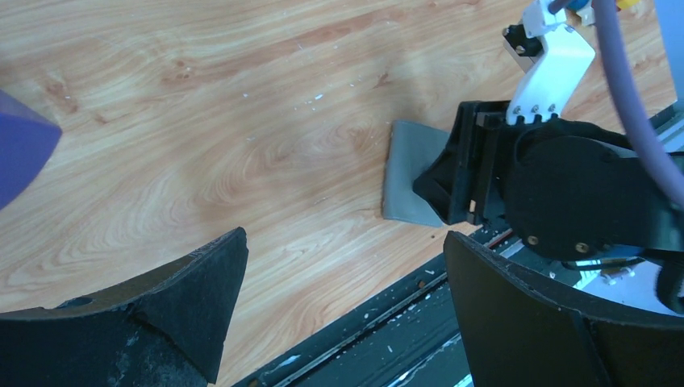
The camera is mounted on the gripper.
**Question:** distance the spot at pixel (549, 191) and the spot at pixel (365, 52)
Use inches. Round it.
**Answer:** 10

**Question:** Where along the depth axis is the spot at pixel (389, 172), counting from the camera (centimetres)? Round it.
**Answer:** 36

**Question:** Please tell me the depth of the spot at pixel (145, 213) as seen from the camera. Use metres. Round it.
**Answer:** 0.29

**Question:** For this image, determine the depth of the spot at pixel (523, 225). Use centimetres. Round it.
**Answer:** 18

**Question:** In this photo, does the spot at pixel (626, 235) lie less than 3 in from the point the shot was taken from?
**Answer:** No

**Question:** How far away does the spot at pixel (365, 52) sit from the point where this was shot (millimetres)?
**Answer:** 362

